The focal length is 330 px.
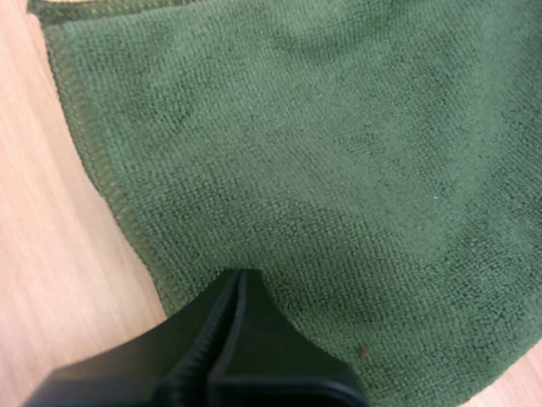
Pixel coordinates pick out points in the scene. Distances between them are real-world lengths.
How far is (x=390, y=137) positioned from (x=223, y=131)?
0.070 m

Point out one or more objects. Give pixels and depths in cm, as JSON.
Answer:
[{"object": "towel", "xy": [339, 169], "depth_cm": 13.1}]

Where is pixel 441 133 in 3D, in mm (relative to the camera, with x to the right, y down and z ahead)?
(72, -30, 143)

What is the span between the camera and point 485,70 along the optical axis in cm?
15.0

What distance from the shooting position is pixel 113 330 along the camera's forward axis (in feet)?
0.394

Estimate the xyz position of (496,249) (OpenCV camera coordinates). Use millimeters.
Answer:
(91, 20, 135)

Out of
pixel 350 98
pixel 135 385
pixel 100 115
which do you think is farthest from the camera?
pixel 350 98

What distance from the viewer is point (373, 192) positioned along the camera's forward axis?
0.131 metres

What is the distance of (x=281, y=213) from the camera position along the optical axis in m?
0.121

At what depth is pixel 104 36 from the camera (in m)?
0.120

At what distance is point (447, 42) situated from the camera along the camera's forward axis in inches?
5.84

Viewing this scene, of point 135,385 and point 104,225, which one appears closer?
point 135,385

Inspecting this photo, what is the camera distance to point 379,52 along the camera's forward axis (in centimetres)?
14.6

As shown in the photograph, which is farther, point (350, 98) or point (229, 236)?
point (350, 98)

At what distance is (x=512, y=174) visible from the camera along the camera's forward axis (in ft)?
0.476

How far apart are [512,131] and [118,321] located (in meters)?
0.186

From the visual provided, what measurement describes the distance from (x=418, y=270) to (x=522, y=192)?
0.214ft

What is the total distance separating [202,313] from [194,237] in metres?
0.040
